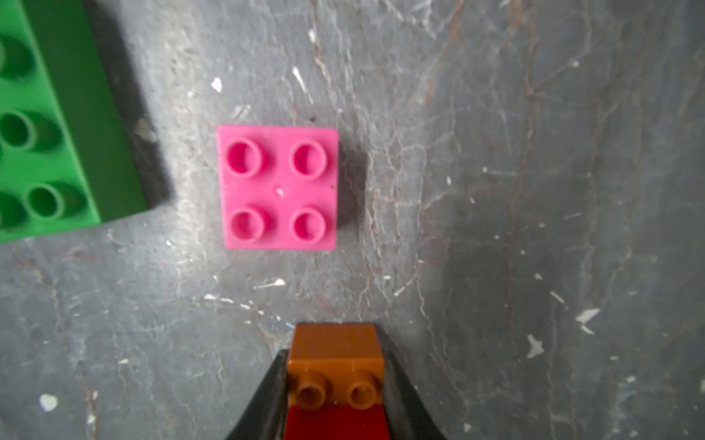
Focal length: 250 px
Measure how much further back the surface at (510,402) is relative to the surface at (168,217). Measure in centimeters.
2.5cm
